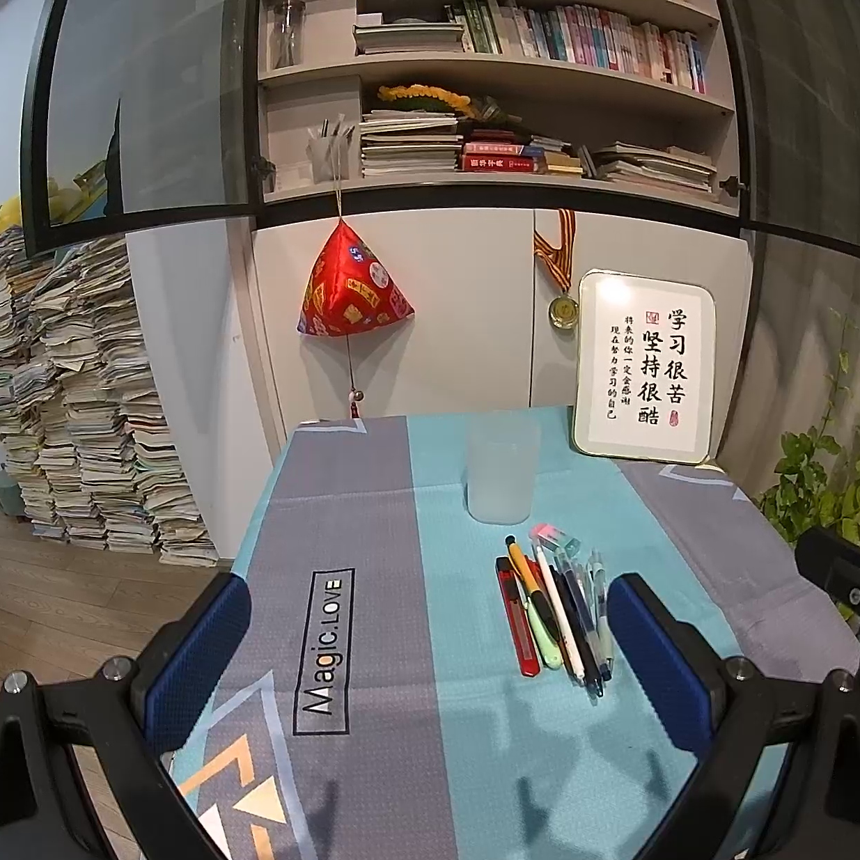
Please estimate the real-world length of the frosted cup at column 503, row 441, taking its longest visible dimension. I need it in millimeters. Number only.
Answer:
111
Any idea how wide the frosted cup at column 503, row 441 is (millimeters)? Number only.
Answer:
66
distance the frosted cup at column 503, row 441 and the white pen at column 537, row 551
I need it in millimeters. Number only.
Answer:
105
